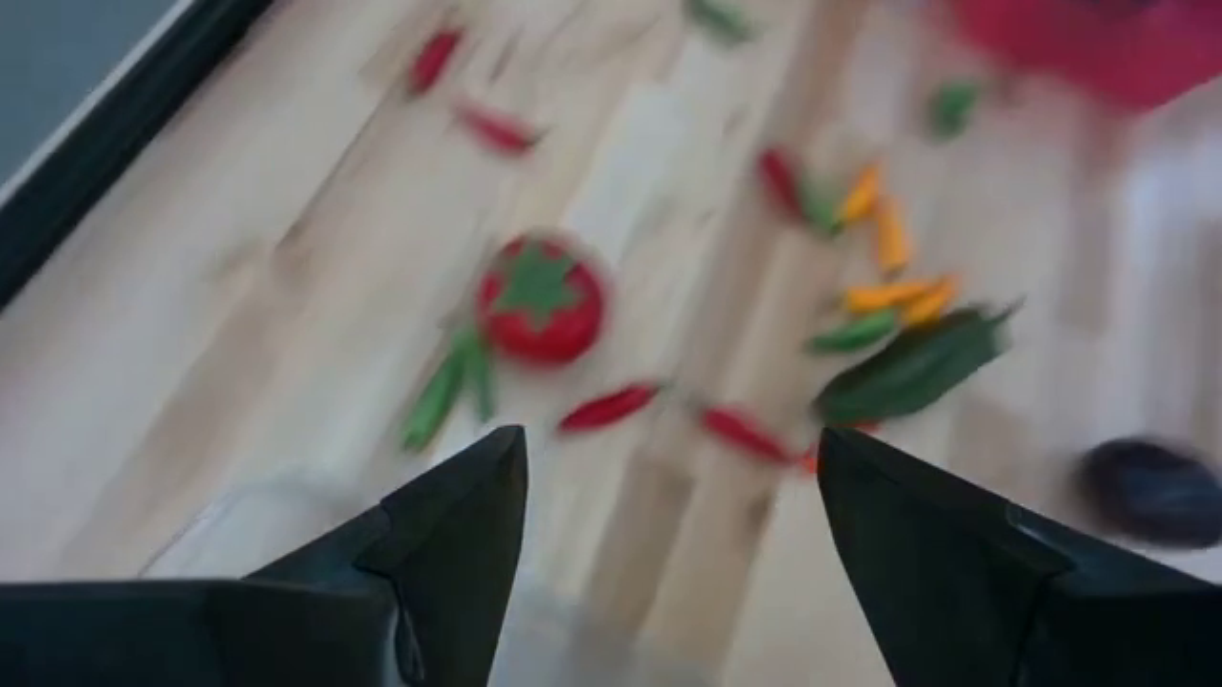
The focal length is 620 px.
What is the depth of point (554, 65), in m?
0.41
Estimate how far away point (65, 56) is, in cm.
33.6
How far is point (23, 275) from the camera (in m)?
0.31
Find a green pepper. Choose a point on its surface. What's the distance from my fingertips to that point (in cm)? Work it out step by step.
Where the fingertips would meet: pixel (674, 458), depth: about 11.0 cm
Green pepper: pixel (440, 394), depth: about 31.9 cm
Ahead = object depth - fingertip depth = 31.9 - 11.0 = 20.9 cm
Right of the fingertips: about -10.1 cm
Down from the fingertips: about 0.4 cm
Total distance = sqrt(ahead^2 + right^2 + down^2) = sqrt(20.9^2 + (-10.1)^2 + 0.4^2) = 23.2 cm
